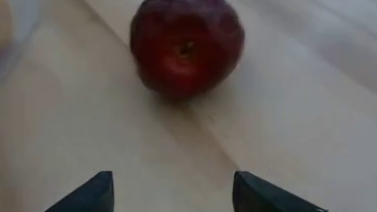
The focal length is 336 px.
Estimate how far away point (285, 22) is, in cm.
28.1
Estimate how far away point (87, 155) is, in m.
0.221
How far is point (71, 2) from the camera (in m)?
0.343
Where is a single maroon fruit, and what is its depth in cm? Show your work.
Location: (185, 35)
Endpoints: (139, 75), (228, 4)
Apparent size = sqrt((228 - 139)^2 + (75 - 4)^2) = 114 px
Real size ≈ 7.0 cm
Depth = focal length * real size / apparent size = 336 * 7.0 / 114 = 20.6 cm
